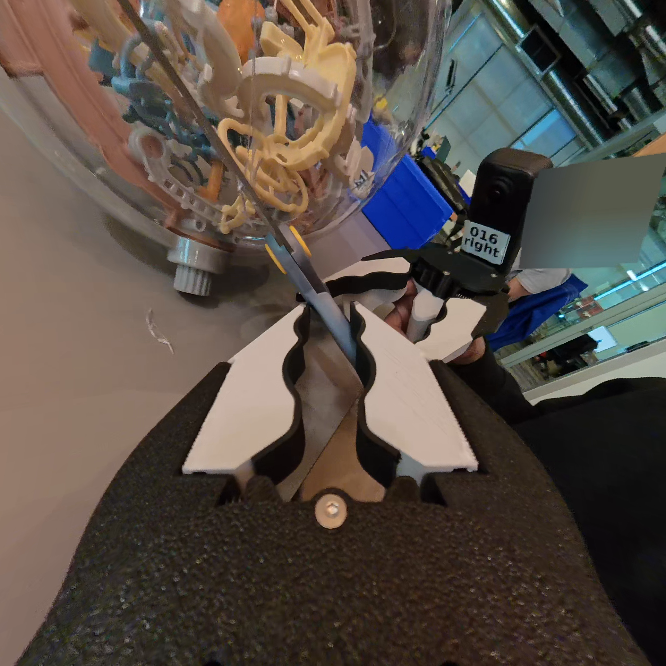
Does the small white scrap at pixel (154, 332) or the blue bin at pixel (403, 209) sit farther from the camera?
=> blue bin
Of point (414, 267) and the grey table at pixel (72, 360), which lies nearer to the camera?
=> grey table at pixel (72, 360)
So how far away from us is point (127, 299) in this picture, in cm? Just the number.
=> 14.2
